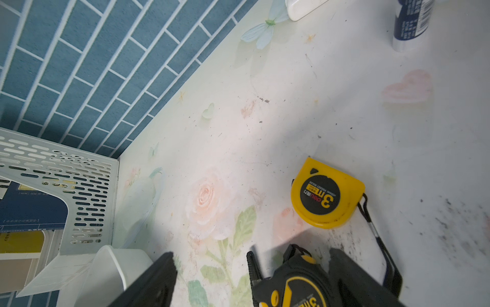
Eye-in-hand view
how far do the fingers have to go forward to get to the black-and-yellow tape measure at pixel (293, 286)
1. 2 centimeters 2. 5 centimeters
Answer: 1
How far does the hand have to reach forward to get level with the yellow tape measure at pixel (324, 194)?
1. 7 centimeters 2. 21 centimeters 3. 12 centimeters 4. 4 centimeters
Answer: 1
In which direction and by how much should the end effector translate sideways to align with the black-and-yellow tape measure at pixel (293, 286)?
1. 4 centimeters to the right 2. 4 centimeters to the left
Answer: 1
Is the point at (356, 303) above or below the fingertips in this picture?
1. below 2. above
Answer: 1
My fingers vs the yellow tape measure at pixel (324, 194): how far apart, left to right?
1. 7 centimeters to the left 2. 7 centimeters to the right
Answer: 2
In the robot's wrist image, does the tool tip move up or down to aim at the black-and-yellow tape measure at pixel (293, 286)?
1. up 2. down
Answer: 2
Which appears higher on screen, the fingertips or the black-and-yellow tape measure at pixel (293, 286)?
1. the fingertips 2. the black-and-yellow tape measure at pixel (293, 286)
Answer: 1
